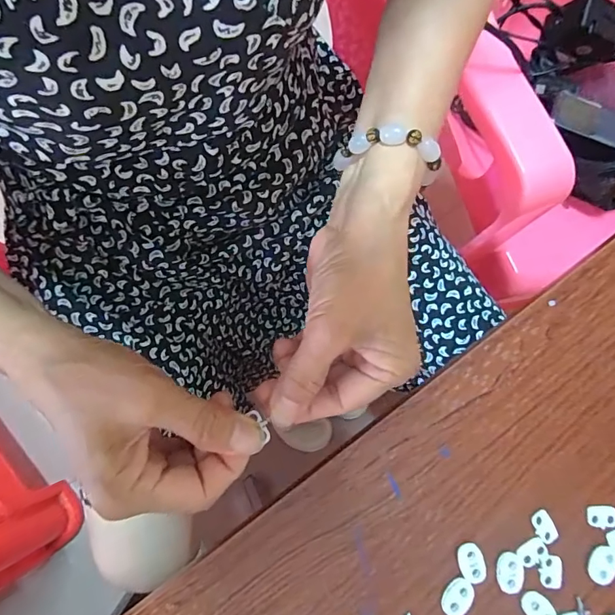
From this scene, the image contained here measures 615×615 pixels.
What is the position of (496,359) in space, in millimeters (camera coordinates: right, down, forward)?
(130, 35, 308)

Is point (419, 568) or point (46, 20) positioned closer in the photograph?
point (46, 20)

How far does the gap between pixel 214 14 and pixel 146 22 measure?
2.8 centimetres

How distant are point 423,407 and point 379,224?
14.2 centimetres

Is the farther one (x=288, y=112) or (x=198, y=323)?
(x=198, y=323)

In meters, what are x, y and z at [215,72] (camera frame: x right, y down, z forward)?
(-0.045, -0.116, 0.214)

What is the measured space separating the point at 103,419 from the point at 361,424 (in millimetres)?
629

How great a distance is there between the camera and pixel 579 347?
0.311m

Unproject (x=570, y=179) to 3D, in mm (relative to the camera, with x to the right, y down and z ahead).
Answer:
(216, -106, 365)

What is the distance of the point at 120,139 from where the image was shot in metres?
0.233

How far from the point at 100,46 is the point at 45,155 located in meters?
0.083

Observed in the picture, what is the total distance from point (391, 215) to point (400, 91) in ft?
0.268

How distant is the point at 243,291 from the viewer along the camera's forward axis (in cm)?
49.1

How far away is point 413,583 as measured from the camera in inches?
11.23

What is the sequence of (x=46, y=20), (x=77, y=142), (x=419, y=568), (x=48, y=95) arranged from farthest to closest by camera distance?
(x=419, y=568) > (x=77, y=142) > (x=48, y=95) > (x=46, y=20)

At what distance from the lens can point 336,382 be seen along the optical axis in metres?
0.250

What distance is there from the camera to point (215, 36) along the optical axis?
19.2 cm

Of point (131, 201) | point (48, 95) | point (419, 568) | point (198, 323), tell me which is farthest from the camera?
point (198, 323)

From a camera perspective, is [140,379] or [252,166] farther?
[252,166]

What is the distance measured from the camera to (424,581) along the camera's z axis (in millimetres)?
285

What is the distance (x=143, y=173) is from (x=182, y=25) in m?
0.147

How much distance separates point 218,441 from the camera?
0.222 meters

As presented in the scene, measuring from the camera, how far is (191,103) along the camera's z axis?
231mm
